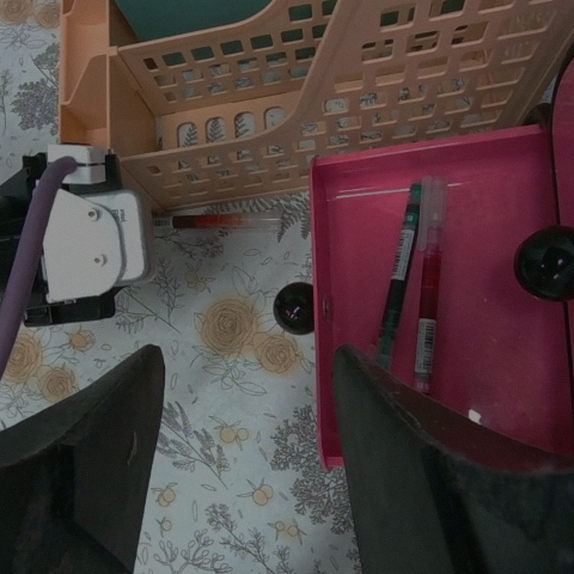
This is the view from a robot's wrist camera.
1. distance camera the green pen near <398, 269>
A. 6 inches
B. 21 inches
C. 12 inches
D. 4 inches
C. 12 inches
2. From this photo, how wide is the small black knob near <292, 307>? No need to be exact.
1 inch
